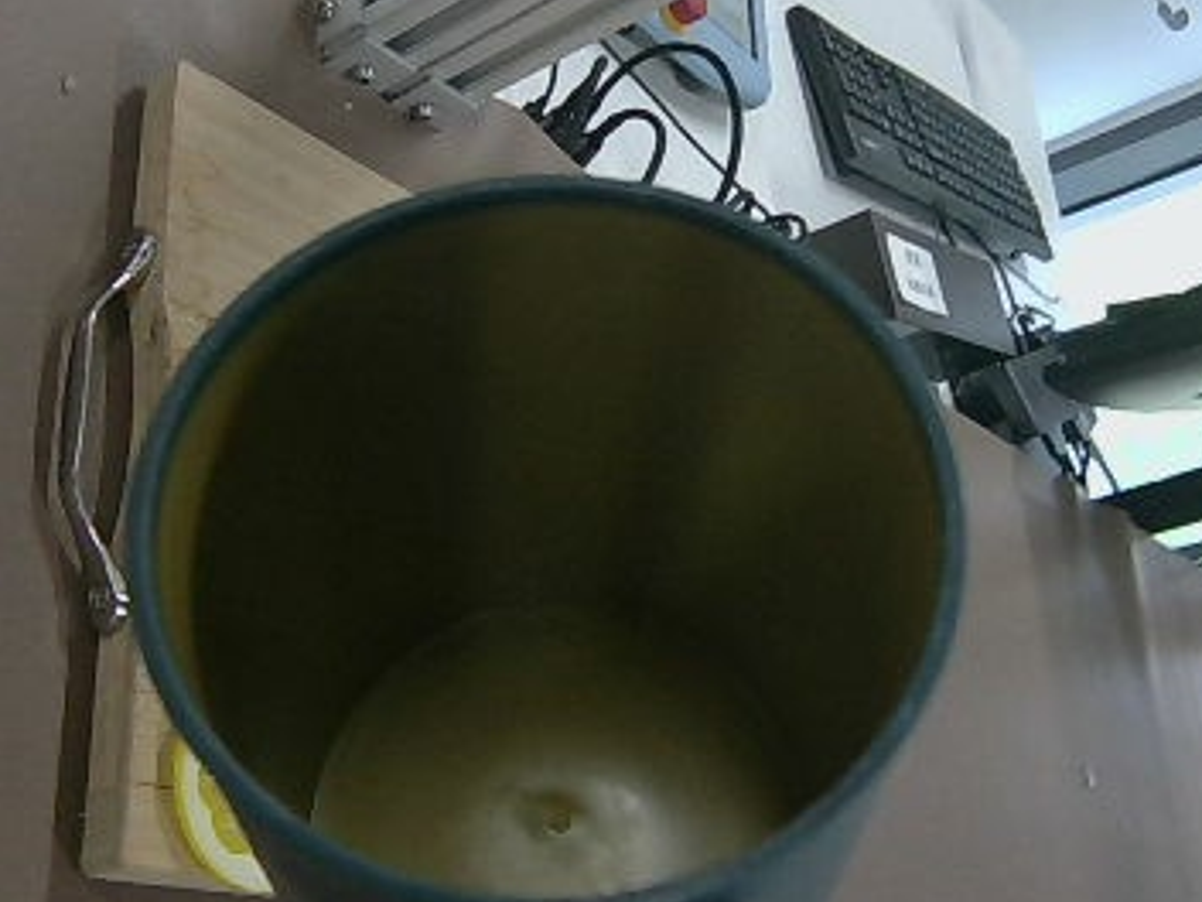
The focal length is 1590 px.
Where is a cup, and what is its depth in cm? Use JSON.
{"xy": [548, 503], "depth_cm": 21.0}
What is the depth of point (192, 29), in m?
0.521
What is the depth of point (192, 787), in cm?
39.7
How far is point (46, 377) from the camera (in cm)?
42.8
